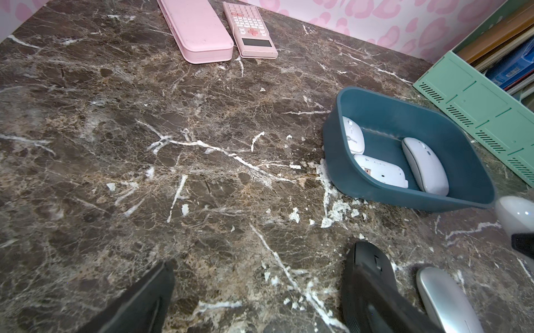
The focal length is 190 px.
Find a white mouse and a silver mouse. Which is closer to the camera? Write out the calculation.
White mouse: at (423, 161), depth ≈ 31.3 cm
Silver mouse: at (447, 307), depth ≈ 21.7 cm
Comparison: 21.7 < 31.3
Closer: silver mouse
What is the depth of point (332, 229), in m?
0.247
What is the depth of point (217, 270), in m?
0.194
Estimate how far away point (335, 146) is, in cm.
25.4
